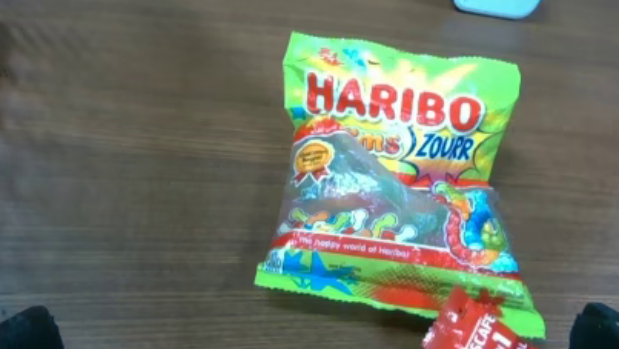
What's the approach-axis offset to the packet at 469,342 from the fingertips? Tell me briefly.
Around 9.2 centimetres to go.
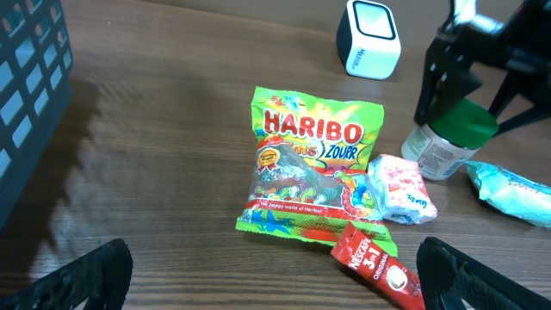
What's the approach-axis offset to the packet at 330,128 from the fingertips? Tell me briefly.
Around 20.5 centimetres to go.
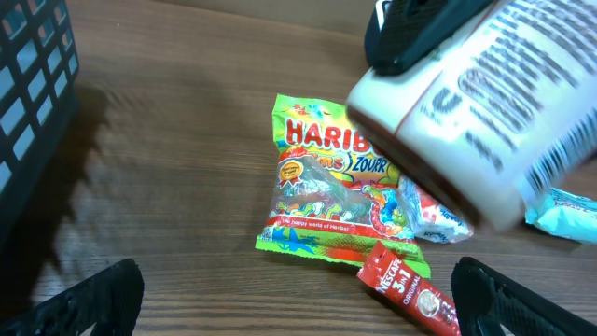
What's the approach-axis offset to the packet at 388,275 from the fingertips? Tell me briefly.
Around 9.7 centimetres to go.
